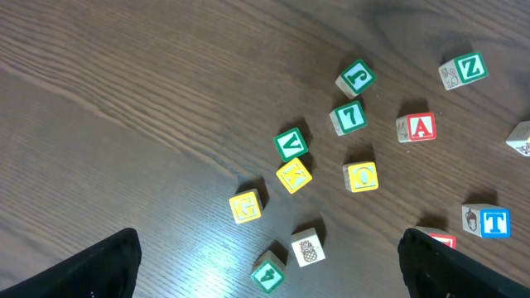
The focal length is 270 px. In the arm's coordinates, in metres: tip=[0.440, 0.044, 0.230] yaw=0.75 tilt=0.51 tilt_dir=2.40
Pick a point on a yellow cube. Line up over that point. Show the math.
Yellow cube: at (295, 177)
Spot straight below the gripper: (273, 186)
Error right in the picture ≈ 0.024 m
Error up in the picture ≈ 0.013 m
Picture right, in the arm's axes = (cos(yaw), sin(yaw)) = (cos(0.75), sin(0.75)) = (0.732, 0.682)
Picture up, in the arm's axes = (-sin(yaw), cos(yaw)) = (-0.682, 0.732)
Move = error right × picture right + error up × picture up = 0.024 × (0.732, 0.682) + 0.013 × (-0.682, 0.732) = (0.009, 0.026) m
Goal = tip + move = (0.440, 0.044) + (0.009, 0.026) = (0.449, 0.070) m
Distance to move = √(0.009² + 0.026²) = 0.028 m
Already lined up (within 0.02 m)? 0.028 ≥ 0.02, so no
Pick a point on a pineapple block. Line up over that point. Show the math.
Pineapple block: at (306, 244)
Spot straight below the gripper: (273, 186)
Error right in the picture ≈ 0.038 m
Error up in the picture ≈ -0.061 m
Picture right, in the arm's axes = (cos(yaw), sin(yaw)) = (cos(0.75), sin(0.75)) = (0.732, 0.682)
Picture up, in the arm's axes = (-sin(yaw), cos(yaw)) = (-0.682, 0.732)
Move = error right × picture right + error up × picture up = 0.038 × (0.732, 0.682) + (-0.061) × (-0.682, 0.732) = (0.069, -0.019) m
Goal = tip + move = (0.440, 0.044) + (0.069, -0.019) = (0.509, 0.025) m
Distance to move = √(0.069² + (-0.019)²) = 0.072 m
Already lined up (within 0.02 m)? 0.072 ≥ 0.02, so no
